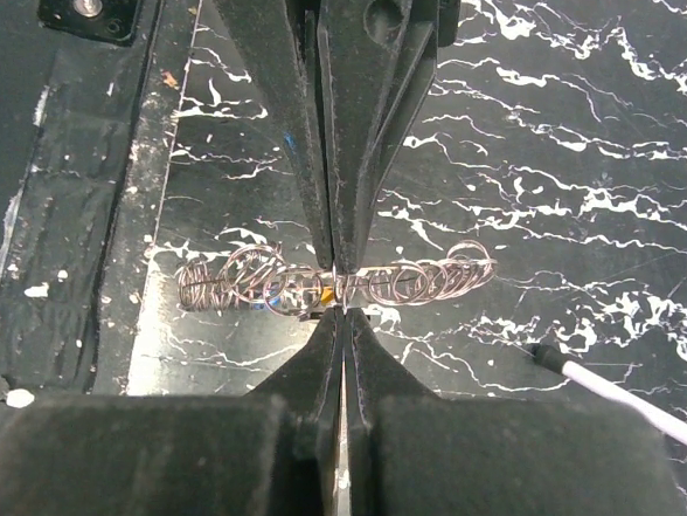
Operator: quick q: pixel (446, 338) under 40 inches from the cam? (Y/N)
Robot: Y
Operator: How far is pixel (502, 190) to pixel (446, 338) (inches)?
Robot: 5.8
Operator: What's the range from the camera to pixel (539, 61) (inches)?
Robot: 17.5
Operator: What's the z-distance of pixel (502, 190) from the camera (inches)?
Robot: 16.5
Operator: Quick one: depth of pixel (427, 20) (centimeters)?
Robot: 13.0
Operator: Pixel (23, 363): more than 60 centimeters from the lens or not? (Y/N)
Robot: N
